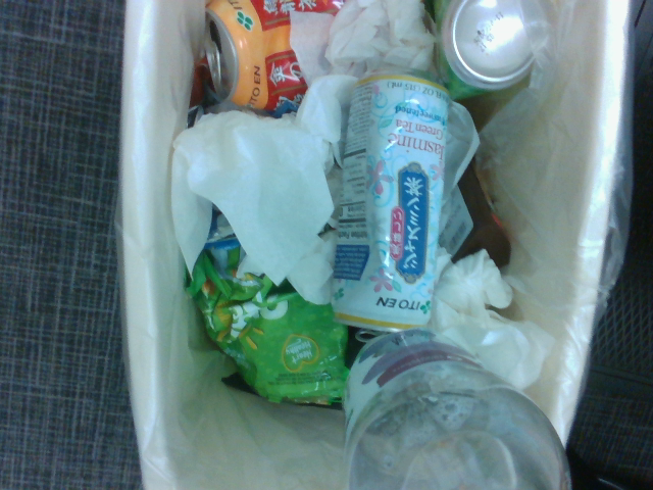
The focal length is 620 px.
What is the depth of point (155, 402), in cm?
27.7
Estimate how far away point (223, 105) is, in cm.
35.6
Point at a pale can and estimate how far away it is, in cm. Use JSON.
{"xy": [393, 203], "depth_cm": 32.8}
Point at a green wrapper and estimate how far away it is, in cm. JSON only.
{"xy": [284, 346], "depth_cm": 38.3}
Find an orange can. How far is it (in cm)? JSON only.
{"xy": [248, 56], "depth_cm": 34.6}
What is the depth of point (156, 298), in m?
0.274
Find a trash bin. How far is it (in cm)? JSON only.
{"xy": [153, 306], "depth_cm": 27.3}
